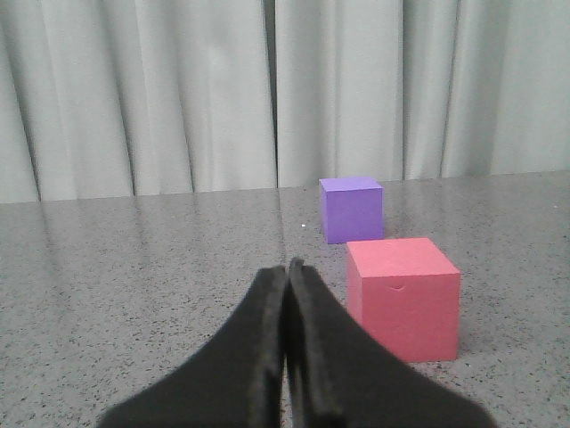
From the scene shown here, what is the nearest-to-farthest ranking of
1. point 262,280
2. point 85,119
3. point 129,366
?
point 262,280 → point 129,366 → point 85,119

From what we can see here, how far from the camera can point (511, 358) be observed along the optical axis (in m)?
0.280

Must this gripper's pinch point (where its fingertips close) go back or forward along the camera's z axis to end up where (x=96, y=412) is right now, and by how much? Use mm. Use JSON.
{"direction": "forward", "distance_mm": 137}

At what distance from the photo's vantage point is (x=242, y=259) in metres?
0.449

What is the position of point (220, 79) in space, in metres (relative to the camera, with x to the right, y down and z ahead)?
(-0.103, -0.183, 0.694)

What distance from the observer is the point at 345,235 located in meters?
0.477

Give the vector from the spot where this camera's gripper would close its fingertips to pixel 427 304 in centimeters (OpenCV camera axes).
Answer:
(8.7, 3.3, 15.4)

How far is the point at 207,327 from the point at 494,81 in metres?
0.622

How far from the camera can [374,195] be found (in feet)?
1.516

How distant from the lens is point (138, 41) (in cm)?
67.7

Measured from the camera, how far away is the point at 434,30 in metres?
0.674

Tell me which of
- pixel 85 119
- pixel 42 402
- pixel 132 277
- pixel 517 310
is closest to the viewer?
pixel 42 402

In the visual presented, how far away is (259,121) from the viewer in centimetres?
70.2

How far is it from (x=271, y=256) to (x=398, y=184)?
0.331 meters

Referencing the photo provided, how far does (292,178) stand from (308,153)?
1.94 inches

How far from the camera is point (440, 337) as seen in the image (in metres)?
0.276

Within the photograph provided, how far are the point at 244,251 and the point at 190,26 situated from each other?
1.297ft

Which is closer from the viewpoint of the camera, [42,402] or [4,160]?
[42,402]

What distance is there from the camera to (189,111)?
708mm

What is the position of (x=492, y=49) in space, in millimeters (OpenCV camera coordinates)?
(327, -231, 699)

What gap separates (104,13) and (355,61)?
38.6 cm

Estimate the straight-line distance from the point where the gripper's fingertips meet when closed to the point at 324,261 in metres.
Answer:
0.320

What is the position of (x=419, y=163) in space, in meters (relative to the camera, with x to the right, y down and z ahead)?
(0.222, -0.054, 0.728)

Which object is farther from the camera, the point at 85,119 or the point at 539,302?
the point at 85,119

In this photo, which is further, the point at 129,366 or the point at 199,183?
the point at 199,183

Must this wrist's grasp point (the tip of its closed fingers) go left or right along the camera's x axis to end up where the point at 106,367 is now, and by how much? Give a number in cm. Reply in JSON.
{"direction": "left", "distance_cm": 11.8}

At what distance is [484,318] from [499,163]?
1.627 ft
